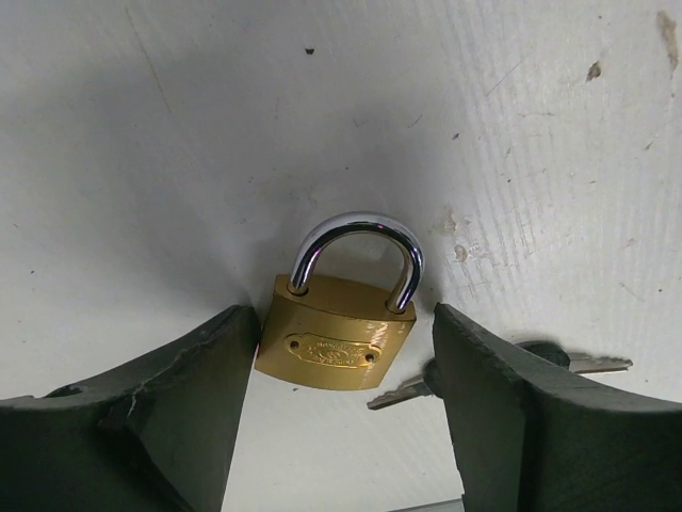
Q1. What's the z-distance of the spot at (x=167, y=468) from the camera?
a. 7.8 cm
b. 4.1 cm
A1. a. 7.8 cm

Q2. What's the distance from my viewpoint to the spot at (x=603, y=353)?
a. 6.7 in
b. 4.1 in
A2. a. 6.7 in

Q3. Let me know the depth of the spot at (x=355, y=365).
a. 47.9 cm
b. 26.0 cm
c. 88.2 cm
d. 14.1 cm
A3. d. 14.1 cm

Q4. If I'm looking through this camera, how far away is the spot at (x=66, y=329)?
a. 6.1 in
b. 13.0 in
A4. a. 6.1 in

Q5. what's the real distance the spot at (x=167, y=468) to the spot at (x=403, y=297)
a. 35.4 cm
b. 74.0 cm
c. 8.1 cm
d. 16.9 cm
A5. c. 8.1 cm

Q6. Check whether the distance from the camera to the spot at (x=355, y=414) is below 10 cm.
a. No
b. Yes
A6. a. No

